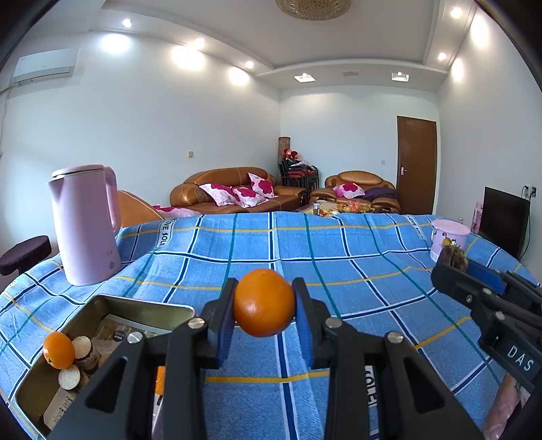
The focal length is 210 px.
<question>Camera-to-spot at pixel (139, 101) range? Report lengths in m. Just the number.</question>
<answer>1.72</answer>
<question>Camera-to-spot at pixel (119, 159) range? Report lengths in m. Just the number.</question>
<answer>1.72</answer>
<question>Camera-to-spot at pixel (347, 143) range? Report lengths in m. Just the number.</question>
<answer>3.70</answer>
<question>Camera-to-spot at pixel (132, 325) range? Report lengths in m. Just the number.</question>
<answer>0.20</answer>
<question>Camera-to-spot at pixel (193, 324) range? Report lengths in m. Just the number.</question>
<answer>0.08</answer>
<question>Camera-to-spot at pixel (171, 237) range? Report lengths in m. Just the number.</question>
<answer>0.41</answer>
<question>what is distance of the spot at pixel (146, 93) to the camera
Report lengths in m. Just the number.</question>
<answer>1.74</answer>
